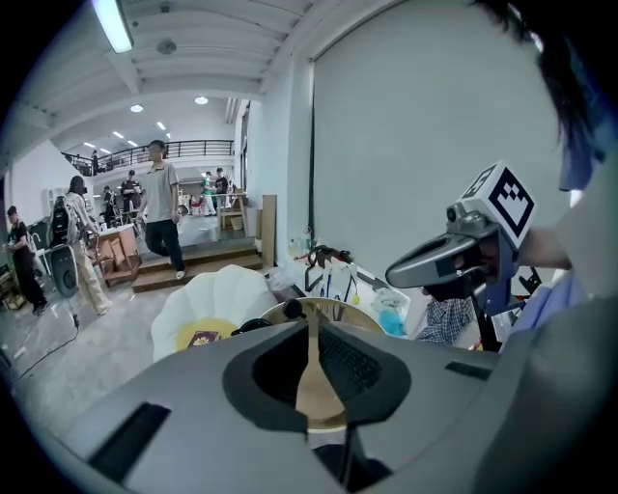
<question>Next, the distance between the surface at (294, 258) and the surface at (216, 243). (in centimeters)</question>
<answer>155.2 centimeters</answer>
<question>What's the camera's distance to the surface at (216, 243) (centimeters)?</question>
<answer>213.0 centimeters</answer>
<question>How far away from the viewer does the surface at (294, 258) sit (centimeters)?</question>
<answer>141.5 centimeters</answer>
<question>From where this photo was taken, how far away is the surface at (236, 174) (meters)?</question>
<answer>5.156 meters</answer>
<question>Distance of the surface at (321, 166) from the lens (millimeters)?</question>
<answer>1230 millimeters</answer>
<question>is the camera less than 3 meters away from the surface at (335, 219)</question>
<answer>yep</answer>
